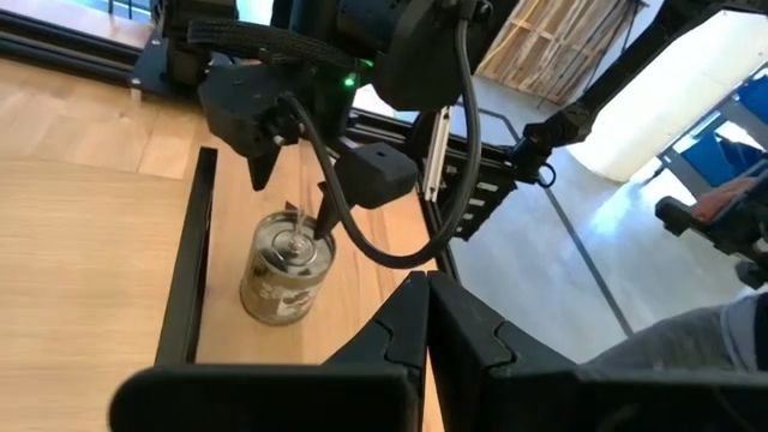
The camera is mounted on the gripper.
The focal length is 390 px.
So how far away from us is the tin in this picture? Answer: The camera is 34 centimetres from the tin.
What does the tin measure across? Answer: Something like 7 centimetres.
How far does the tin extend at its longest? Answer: I'd guess 11 centimetres.
